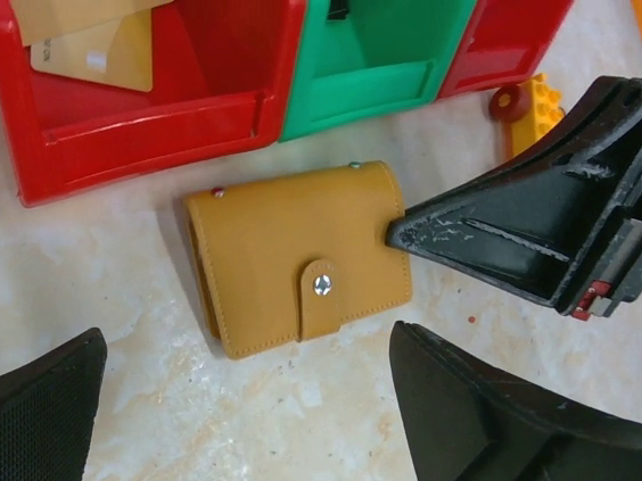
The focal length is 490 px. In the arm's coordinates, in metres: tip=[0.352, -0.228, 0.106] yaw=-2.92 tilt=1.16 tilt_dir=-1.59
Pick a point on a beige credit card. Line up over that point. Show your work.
Beige credit card: pixel (100, 54)
Going straight down, the gripper lands at: (160, 353)
Gap right in the image ≈ -0.040 m
Gap up in the image ≈ 0.134 m
Image right, in the arm's axes = (cos(yaw), sin(yaw)) = (cos(-2.92), sin(-2.92)) = (-0.976, -0.220)
Image up, in the arm's axes = (-sin(yaw), cos(yaw)) = (0.220, -0.976)
Move = gap right × image right + gap up × image up = -0.040 × (-0.976, -0.220) + 0.134 × (0.220, -0.976) = (0.069, -0.122) m
New position = tip + move = (0.352, -0.228) + (0.069, -0.122) = (0.421, -0.350) m
Distance to move = √(0.069² + (-0.122)²) = 0.140 m
Lined up before the move (within 0.02 m)? 0.140 ≥ 0.02, so no
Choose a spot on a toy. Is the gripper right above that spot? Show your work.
Toy: pixel (523, 107)
Going straight down, the gripper lands at: (160, 353)
Gap right in the image ≈ 0.257 m
Gap up in the image ≈ 0.187 m
Image right, in the arm's axes = (cos(yaw), sin(yaw)) = (cos(-2.92), sin(-2.92)) = (-0.976, -0.220)
Image up, in the arm's axes = (-sin(yaw), cos(yaw)) = (0.220, -0.976)
Move = gap right × image right + gap up × image up = 0.257 × (-0.976, -0.220) + 0.187 × (0.220, -0.976) = (-0.210, -0.239) m
New position = tip + move = (0.352, -0.228) + (-0.210, -0.239) = (0.142, -0.467) m
Distance to move = √((-0.210)² + (-0.239)²) = 0.318 m
Lined up (within 0.02 m)? 0.318 ≥ 0.02, so no
